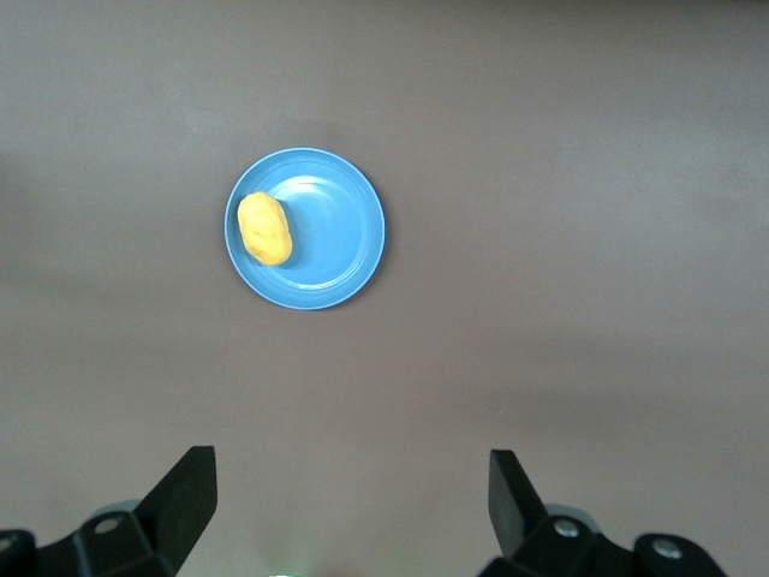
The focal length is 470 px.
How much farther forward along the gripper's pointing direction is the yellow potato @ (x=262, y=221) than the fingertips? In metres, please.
That'd be 0.391 m.
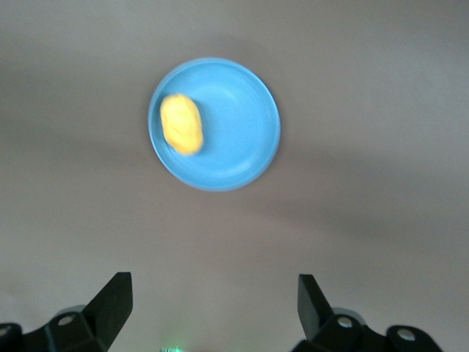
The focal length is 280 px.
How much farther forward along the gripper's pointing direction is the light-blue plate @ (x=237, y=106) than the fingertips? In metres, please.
That'd be 0.287 m.
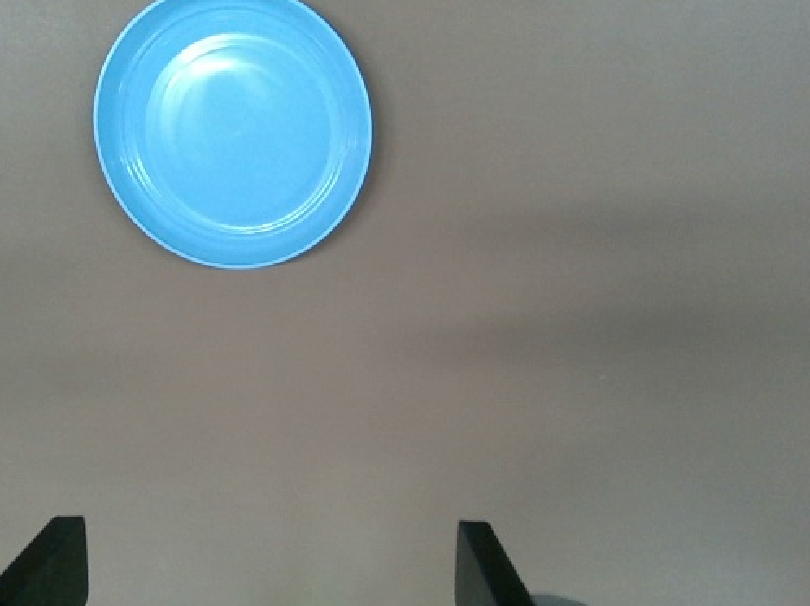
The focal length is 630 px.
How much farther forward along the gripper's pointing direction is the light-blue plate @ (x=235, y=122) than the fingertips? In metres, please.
That'd be 0.318 m.
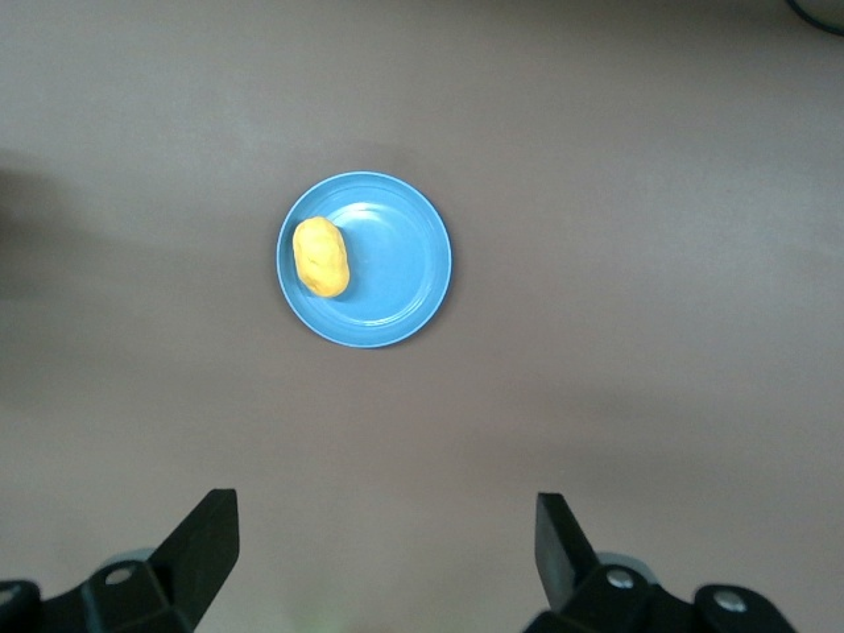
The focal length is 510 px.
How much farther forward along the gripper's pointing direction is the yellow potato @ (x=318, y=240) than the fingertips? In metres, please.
That'd be 0.393 m.
